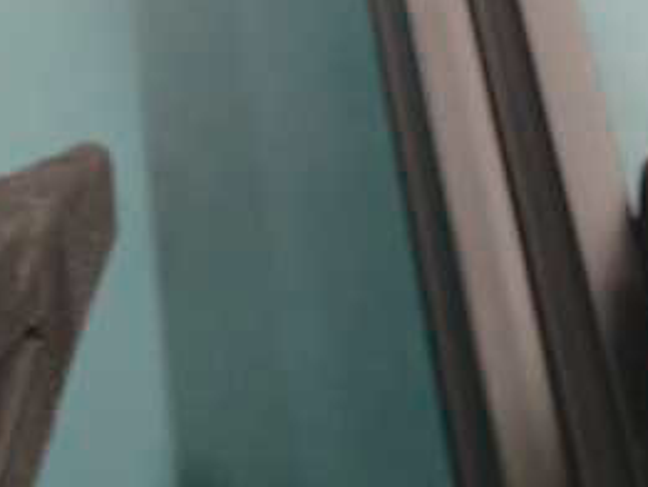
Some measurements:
Query: Find the depth of point (135, 460). Roughly is fine.
Result: 18 cm.
Query: If I'm looking through this camera, how far away is point (562, 391)? Roughly is fine.
Result: 15 cm.
Query: Let me know the depth of point (294, 88). Roughly is fine.
Result: 20 cm.
Query: How much distance lies between point (90, 448) and point (348, 480), point to point? Roughly is fine.
Result: 3 cm.
